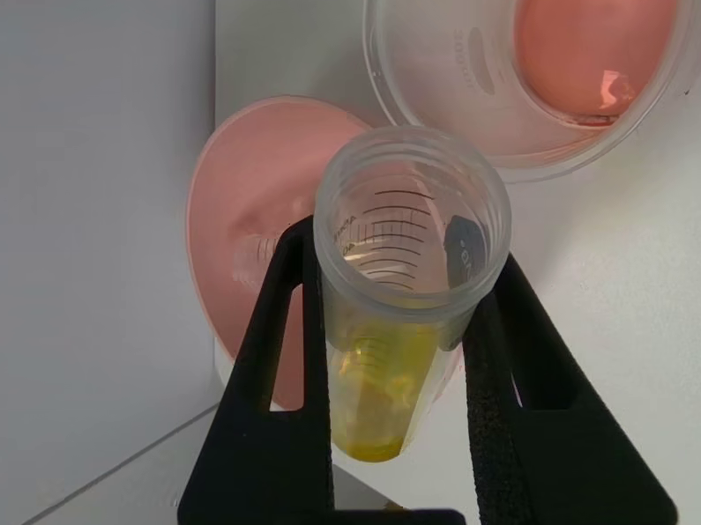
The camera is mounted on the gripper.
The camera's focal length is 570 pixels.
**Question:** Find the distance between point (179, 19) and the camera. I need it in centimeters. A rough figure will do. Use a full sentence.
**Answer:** From the viewpoint of this photo, point (179, 19) is 31cm away.

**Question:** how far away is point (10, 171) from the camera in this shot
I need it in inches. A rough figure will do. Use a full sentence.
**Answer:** The camera is separated from point (10, 171) by 10in.

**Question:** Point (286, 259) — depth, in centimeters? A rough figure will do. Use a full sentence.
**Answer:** The estimated depth of point (286, 259) from the camera is 11cm.

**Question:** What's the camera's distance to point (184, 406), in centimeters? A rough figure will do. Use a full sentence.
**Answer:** The z-distance from the camera to point (184, 406) is 41cm.

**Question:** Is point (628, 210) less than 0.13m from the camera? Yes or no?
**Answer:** no

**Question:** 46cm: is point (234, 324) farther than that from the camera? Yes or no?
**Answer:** no

